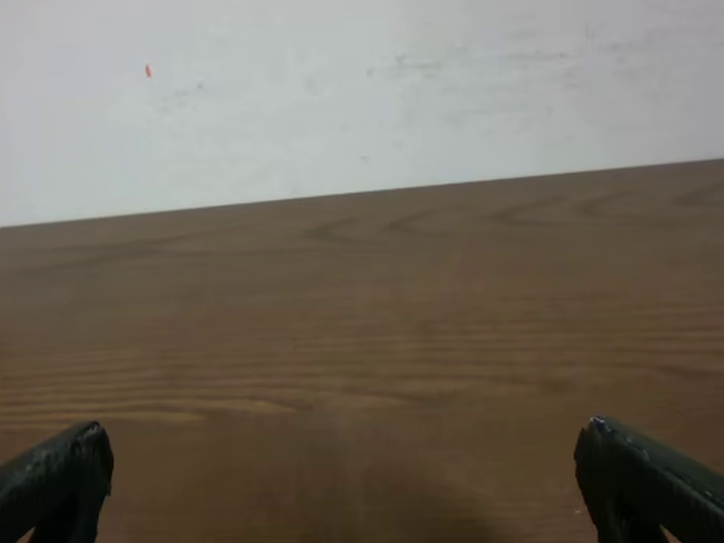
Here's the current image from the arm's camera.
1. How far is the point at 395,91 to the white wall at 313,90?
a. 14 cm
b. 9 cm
b
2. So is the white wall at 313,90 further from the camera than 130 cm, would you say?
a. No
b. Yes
a
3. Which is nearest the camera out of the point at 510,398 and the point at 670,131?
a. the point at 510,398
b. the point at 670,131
a
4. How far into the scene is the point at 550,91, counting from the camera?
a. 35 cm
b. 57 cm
b
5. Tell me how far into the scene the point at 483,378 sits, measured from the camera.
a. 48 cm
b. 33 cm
b
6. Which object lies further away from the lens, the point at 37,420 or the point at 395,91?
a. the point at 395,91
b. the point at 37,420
a
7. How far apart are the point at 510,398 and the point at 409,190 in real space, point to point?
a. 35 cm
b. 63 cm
a
